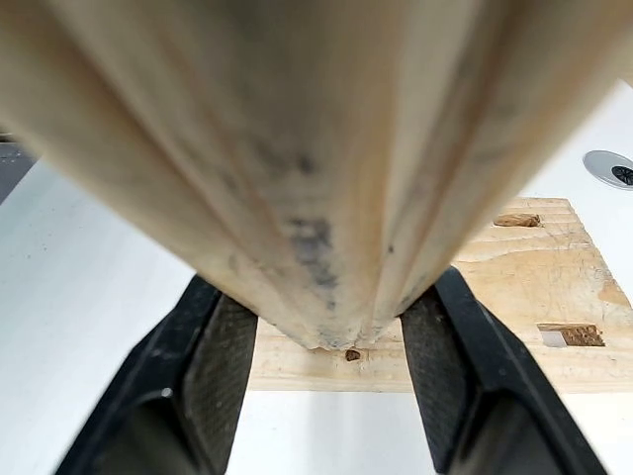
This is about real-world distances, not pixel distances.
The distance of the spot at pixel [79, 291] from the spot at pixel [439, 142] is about 0.251 m.
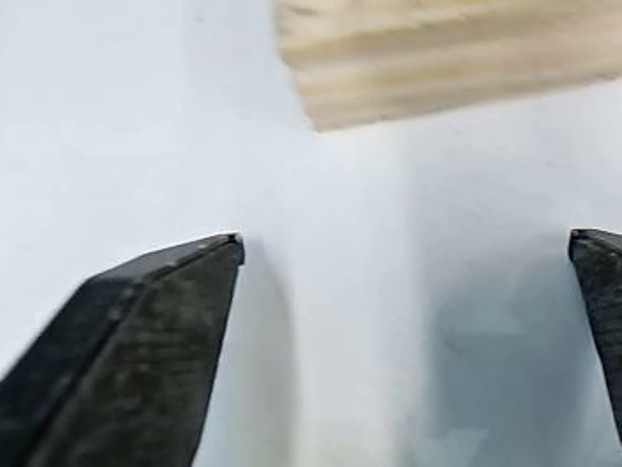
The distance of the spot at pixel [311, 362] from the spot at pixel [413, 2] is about 0.068 m.
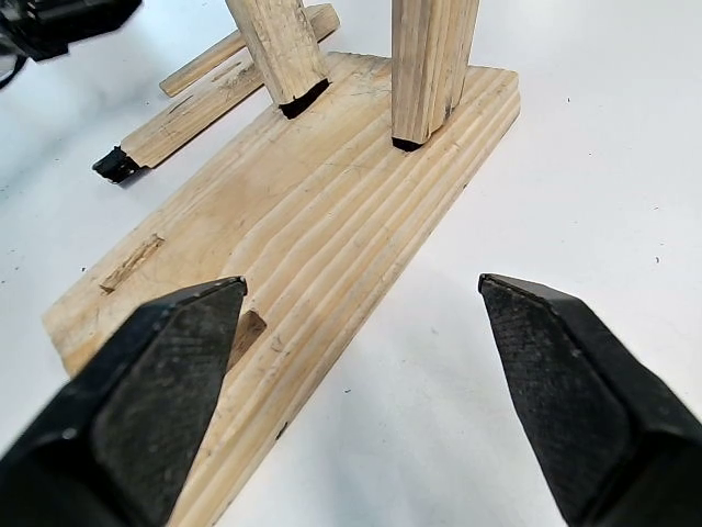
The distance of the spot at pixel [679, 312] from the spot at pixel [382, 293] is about 0.107 m.
